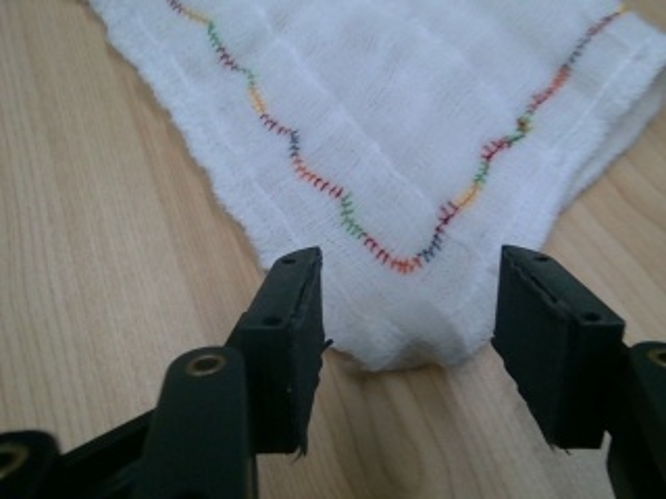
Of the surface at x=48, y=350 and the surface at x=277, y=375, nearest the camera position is the surface at x=277, y=375.
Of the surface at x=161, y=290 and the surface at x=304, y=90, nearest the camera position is the surface at x=161, y=290.
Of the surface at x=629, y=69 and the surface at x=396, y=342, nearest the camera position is the surface at x=396, y=342.
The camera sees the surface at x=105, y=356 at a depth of 12.6 cm.
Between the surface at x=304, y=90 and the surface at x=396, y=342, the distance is 10.2 cm.
